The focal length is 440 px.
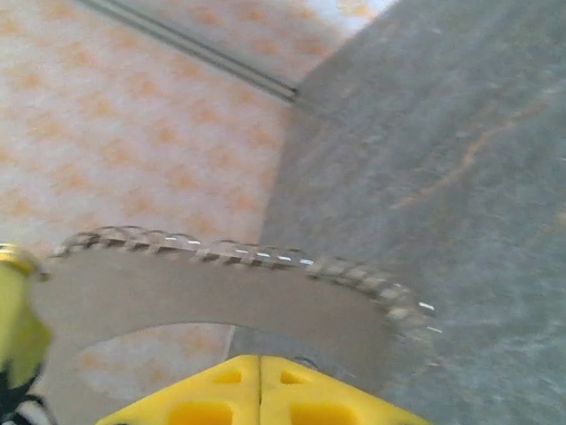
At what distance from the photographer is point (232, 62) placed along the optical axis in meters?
0.869

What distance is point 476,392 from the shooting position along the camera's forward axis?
0.307 meters

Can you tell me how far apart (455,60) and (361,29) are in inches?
10.74

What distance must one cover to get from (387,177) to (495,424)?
271mm

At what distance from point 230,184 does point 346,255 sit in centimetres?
41.5

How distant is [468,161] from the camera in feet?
1.277

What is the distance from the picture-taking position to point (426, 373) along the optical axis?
351 mm

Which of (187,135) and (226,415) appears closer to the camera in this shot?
(226,415)

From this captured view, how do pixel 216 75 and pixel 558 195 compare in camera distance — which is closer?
pixel 558 195

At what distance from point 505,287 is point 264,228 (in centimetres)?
49.5

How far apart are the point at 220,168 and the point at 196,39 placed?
25.4 cm

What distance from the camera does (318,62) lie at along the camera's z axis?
0.822m

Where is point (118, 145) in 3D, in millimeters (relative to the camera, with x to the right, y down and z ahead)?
(-302, -123, 783)

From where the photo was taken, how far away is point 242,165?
2.905 ft

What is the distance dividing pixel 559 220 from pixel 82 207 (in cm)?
70.1

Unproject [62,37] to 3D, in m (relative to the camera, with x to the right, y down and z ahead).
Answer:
(-0.395, -0.314, 0.757)

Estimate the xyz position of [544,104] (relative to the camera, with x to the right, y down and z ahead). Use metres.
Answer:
(0.200, -0.083, 0.339)

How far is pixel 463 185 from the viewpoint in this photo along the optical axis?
385 mm

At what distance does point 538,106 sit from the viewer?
343 millimetres

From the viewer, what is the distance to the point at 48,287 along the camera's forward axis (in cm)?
15.6

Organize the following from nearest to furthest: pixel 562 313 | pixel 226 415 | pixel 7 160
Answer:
pixel 226 415
pixel 562 313
pixel 7 160

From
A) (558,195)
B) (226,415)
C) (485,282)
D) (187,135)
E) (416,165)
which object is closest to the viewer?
(226,415)

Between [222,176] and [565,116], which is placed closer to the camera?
[565,116]
